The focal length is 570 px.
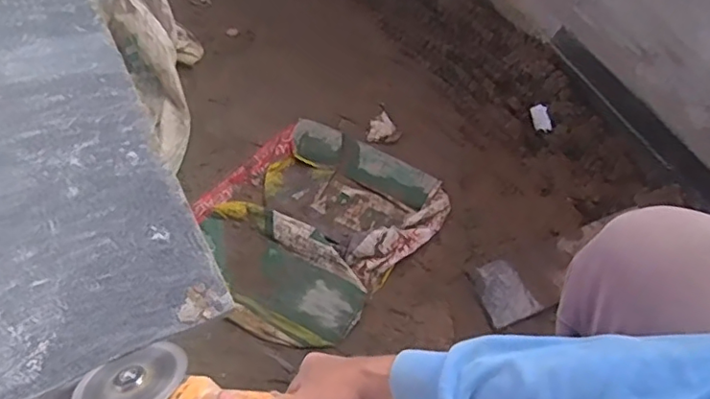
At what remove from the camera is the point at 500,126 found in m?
1.109

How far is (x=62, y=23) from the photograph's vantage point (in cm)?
87.8

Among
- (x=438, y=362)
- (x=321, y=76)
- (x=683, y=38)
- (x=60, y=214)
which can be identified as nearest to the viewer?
(x=438, y=362)

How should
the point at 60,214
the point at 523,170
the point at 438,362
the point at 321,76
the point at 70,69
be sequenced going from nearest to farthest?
the point at 438,362 → the point at 60,214 → the point at 70,69 → the point at 523,170 → the point at 321,76

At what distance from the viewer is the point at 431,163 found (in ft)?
3.369

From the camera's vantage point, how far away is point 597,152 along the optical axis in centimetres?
107.4

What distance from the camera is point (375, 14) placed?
132.2 centimetres

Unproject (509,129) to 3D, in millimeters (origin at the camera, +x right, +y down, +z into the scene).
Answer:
(301, -137, 1105)

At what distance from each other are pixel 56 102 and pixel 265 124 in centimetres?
38.6

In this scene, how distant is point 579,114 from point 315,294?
63.4cm

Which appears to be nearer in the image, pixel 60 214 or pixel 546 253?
pixel 60 214

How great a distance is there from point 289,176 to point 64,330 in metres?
0.506

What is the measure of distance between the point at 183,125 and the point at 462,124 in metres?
0.527

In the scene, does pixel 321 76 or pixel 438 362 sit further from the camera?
pixel 321 76

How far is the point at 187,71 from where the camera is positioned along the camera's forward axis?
45.03 inches

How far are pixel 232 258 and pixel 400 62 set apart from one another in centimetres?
57.5

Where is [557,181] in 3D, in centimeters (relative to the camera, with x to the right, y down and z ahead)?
(37.2, -3.3, 104.1)

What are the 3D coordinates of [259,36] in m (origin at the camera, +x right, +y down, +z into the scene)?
(-0.213, -0.362, 1.267)

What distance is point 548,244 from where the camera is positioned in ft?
3.106

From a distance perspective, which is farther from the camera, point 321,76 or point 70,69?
point 321,76

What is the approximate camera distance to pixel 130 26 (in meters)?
1.106

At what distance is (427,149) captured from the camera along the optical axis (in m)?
1.047

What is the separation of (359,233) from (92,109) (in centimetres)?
43.6
